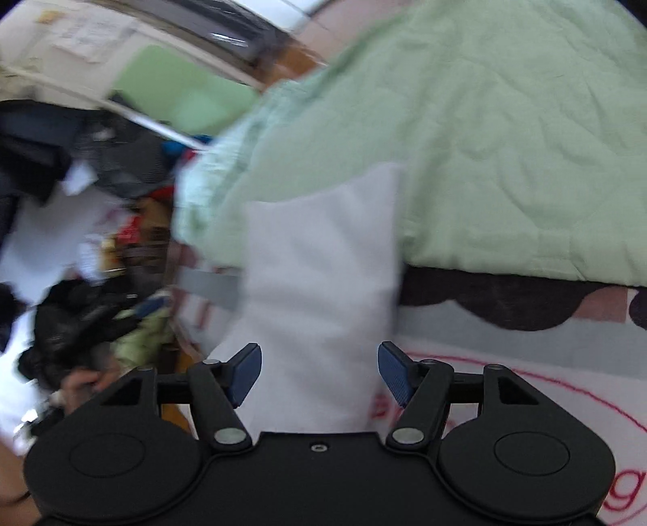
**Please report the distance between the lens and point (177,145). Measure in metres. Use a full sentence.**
Point (177,145) appears at a camera distance of 0.842 m.

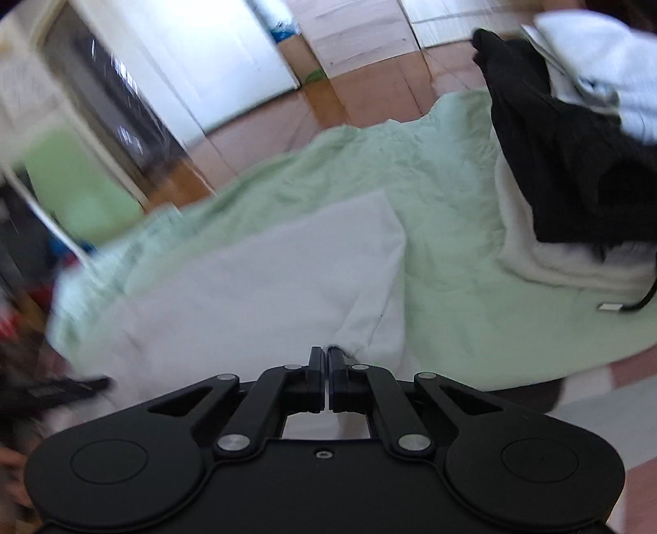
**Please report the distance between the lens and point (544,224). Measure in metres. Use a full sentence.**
Point (544,224) appears at a camera distance of 0.167 m.

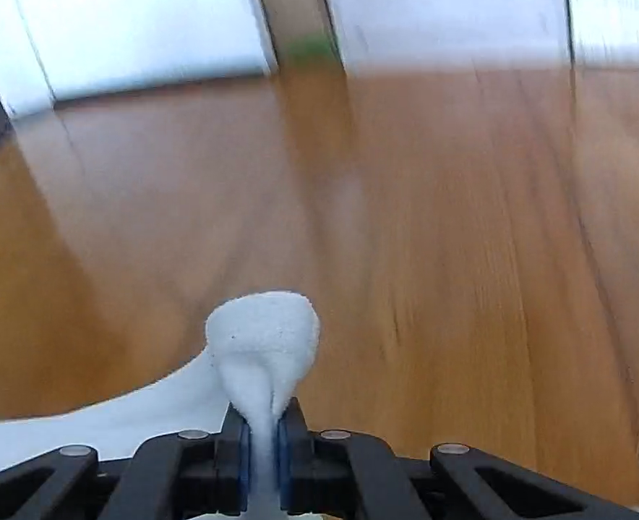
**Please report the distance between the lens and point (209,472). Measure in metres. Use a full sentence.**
Point (209,472) appears at a camera distance of 0.089 m.

